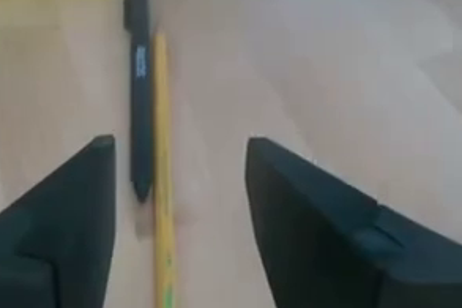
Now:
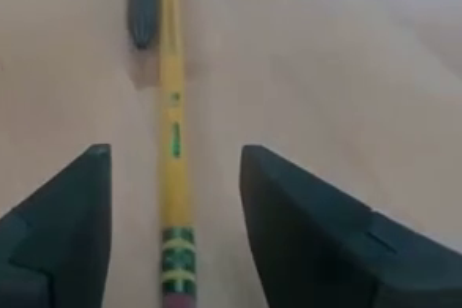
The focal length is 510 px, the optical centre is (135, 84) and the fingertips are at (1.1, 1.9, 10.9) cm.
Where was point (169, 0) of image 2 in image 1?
[163, 149]
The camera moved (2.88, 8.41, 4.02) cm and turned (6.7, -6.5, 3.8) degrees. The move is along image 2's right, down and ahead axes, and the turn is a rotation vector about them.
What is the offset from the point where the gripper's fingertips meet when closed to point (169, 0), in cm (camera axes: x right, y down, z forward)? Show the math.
Same point in image 1: (163, 149)
Lens distortion: small
Corrected for the turn = (163, 149) rotated by (-6.7, 6.5, -3.8) degrees = (229, 208)
Parallax in y = 208 - 0 = 208 px
Pixels from centre = 208 - 84 = 124 px
Depth = (focal length · move down - pixels from centre · move ahead) / parallax = (510 · 8.41 - 124 · 4.02) / 208 = (4289.1 - 498.48) / 208 = 3790.62 / 208 = 18.2 cm
Right of the camera = (x - centre x) · depth / focal length = (169 - 135) · 18.2 / 510 = 1.2 cm
Down from the camera = (y - centre y) · depth / focal length = (0 - 84) · 18.2 / 510 = -3.0 cm
Offset = (right, down, depth) - fingertips = (1.2, -3.0, 18.2) - (1.1, 1.9, 10.9) = (0.1, -4.9, 7.3) cm
Would closing now pinch that exact spot? no
